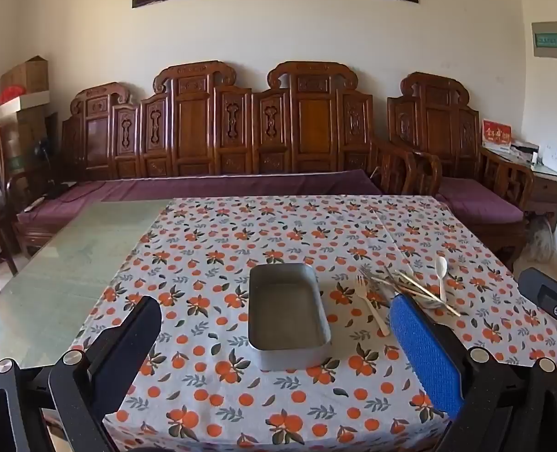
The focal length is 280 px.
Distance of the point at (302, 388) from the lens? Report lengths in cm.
About 36.3 centimetres
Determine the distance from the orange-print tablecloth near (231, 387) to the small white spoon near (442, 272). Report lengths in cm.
About 52.0 centimetres
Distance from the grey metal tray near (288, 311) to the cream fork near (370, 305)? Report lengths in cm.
About 15.9 centimetres
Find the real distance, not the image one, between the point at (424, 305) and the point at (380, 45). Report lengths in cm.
About 157.1 centimetres
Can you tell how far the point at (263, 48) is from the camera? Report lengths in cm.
About 141.5 centimetres
